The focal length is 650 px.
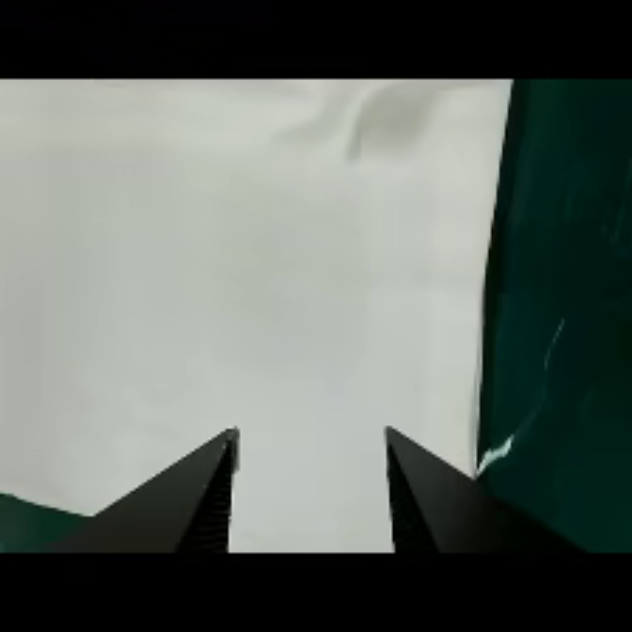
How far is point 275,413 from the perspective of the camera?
329 millimetres

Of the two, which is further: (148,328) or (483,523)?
(148,328)

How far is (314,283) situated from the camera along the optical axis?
297mm

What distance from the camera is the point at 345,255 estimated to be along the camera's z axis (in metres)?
0.29

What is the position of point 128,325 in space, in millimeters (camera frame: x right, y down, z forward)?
(-77, -13, 343)

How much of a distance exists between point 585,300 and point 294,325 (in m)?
0.12

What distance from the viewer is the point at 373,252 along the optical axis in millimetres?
283

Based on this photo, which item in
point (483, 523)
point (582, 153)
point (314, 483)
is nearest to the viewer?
point (483, 523)

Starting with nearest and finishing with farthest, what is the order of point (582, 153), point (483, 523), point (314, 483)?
point (483, 523) < point (582, 153) < point (314, 483)

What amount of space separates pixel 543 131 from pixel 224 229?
0.14 m

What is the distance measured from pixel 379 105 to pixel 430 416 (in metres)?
0.14

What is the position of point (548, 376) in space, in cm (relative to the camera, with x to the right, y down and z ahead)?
(11.6, 1.1, 27.3)

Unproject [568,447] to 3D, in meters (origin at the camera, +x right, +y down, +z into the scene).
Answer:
(0.127, 0.041, 0.279)

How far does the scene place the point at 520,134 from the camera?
0.811 feet

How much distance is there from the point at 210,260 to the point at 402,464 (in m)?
0.18

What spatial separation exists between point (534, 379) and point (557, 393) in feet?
0.04

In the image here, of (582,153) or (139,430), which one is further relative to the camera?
(139,430)

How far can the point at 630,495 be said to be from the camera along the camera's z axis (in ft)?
0.90

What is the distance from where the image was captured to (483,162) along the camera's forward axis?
0.837 ft

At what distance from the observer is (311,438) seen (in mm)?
326

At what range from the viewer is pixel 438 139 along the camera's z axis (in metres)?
0.26

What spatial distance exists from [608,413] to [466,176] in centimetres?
11.4

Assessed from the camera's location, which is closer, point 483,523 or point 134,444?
point 483,523
